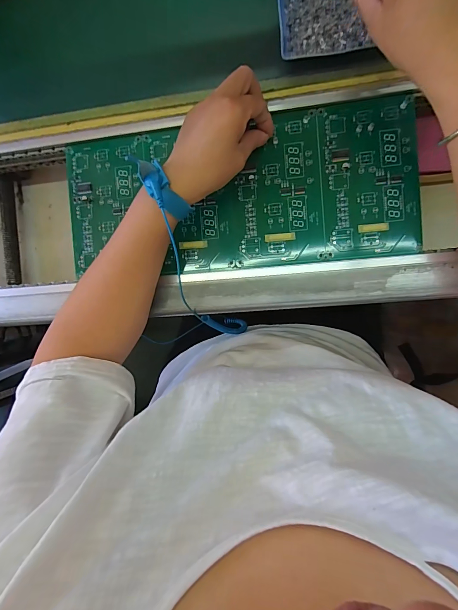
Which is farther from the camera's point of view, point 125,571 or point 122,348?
point 122,348

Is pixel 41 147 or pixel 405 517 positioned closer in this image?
pixel 405 517

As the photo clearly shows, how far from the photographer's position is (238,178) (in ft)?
1.263

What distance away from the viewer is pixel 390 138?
0.361 m

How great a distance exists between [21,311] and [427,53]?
0.486 metres

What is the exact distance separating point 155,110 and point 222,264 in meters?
0.197

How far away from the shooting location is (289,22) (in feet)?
1.153

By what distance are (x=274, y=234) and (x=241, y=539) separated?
0.956 ft

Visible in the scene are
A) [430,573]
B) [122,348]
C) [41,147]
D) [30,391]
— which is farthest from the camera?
[41,147]

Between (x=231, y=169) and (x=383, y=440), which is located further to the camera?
(x=231, y=169)

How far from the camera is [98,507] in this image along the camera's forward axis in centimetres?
20.9

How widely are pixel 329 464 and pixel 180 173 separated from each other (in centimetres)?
27.6

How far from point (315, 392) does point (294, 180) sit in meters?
0.234

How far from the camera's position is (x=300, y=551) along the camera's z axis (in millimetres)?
191

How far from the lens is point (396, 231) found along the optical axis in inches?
14.19

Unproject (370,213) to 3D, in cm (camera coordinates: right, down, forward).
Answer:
(15.7, -10.1, 36.4)

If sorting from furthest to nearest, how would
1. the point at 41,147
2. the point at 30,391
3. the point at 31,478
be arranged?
1. the point at 41,147
2. the point at 30,391
3. the point at 31,478

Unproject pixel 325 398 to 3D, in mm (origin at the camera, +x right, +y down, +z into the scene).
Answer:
(88, 84, 298)

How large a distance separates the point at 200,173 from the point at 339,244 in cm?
17.1

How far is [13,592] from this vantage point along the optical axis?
0.544 ft

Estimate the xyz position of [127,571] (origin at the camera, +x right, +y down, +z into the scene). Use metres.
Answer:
(-0.056, 0.148, 0.182)

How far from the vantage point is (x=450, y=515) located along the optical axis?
0.181 metres

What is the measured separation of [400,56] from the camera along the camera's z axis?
267 mm
